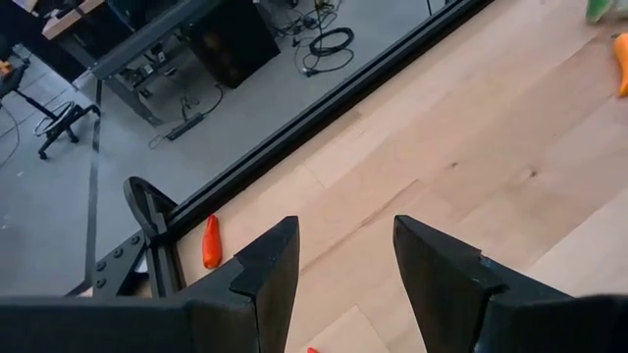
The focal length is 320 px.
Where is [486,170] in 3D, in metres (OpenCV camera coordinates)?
(0.121, -0.007, 0.227)

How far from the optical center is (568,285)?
0.555 ft

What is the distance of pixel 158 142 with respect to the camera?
2.21 meters

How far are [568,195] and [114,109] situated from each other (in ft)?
11.45

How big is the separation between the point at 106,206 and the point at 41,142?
189.6 centimetres

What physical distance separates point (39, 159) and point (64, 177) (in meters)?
0.76

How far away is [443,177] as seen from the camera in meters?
0.24

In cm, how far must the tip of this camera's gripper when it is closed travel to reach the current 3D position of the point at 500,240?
13.6

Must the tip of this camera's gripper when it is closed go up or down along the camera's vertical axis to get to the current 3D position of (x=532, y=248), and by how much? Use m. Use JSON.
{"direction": "down", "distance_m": 0.022}

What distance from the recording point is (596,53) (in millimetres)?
246

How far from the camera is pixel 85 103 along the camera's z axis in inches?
128.62

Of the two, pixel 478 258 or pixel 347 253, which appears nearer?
pixel 478 258

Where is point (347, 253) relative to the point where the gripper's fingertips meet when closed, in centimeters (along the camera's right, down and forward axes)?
(1.3, 3.5, 12.3)

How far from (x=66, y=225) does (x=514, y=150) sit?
8.426ft

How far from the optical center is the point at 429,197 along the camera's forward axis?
0.23 meters

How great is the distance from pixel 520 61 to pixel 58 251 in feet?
8.05

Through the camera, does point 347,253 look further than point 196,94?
No

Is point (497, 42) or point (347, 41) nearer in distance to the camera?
point (497, 42)

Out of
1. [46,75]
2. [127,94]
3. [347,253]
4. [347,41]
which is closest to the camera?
[347,253]

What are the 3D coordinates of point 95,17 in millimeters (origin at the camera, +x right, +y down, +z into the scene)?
(-1436, -1058, 2045)

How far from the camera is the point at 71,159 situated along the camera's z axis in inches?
105.08

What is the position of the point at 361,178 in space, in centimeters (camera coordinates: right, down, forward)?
(3.8, -0.1, 26.7)

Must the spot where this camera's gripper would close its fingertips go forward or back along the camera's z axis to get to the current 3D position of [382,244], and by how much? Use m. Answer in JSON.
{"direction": "forward", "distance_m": 0.116}

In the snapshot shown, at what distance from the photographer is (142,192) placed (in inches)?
12.71

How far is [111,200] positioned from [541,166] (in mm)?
2317

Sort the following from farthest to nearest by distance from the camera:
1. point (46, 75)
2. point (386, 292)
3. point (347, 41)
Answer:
point (46, 75) > point (347, 41) > point (386, 292)

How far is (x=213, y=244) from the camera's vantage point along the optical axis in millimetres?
279
